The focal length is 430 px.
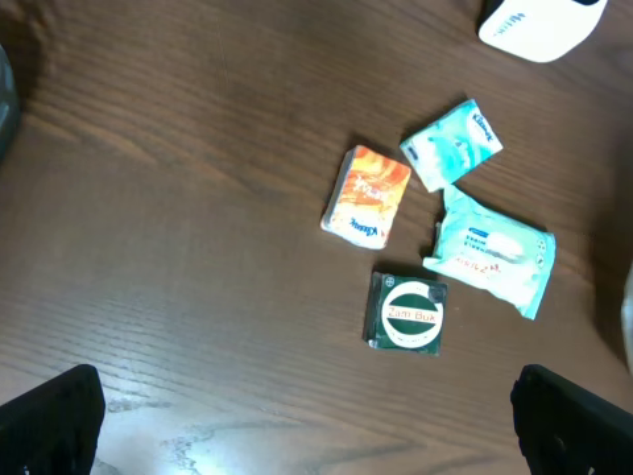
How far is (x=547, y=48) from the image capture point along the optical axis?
40.5 centimetres

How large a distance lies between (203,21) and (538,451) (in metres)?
0.372

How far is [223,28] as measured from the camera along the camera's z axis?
354 mm

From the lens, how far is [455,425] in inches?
15.67

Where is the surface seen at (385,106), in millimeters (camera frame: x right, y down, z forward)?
(62, -118, 389)

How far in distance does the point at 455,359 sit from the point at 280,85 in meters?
0.293

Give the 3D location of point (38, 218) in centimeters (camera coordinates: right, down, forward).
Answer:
(-21.0, -1.4, 31.6)

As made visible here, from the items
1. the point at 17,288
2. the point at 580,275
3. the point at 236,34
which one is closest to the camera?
the point at 17,288

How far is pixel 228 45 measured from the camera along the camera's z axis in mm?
355

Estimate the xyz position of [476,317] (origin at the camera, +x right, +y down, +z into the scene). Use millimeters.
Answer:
(151, 75, 406)

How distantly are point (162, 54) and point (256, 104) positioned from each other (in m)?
0.084

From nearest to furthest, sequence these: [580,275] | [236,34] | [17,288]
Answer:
[17,288]
[236,34]
[580,275]

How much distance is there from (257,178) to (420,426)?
265mm

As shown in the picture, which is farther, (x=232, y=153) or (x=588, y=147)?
(x=588, y=147)

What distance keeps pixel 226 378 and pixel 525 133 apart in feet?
1.187

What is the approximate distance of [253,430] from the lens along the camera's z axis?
35.2 cm

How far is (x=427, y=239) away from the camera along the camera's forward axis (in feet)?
1.297

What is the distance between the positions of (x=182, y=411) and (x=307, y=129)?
254 millimetres

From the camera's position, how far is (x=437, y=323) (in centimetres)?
36.7

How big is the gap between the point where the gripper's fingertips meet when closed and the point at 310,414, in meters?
0.294

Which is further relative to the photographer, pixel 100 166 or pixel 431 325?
pixel 431 325

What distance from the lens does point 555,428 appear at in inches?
3.07

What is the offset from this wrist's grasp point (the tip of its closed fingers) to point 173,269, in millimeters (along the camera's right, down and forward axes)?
(-111, -8, 244)

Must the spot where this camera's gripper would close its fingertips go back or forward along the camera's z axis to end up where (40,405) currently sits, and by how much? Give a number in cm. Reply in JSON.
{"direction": "back", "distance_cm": 1.8}

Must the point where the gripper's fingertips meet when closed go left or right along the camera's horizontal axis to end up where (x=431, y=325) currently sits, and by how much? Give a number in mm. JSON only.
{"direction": "right", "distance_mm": 101}

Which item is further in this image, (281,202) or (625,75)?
(625,75)

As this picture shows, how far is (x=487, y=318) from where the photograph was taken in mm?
409
